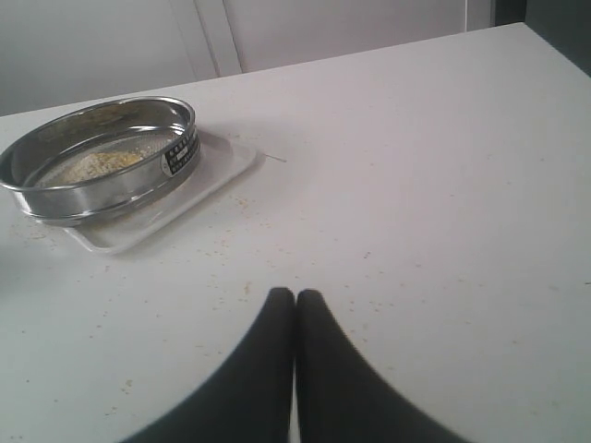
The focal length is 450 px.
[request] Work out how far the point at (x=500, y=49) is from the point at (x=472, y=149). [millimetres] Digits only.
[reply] 240
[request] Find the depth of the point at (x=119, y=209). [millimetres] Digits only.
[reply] 427
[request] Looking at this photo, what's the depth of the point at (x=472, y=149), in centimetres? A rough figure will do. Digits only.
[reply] 44
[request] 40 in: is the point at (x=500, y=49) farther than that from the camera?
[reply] nope
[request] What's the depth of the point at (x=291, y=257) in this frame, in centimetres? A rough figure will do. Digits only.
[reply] 37
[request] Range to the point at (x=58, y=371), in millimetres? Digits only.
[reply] 323
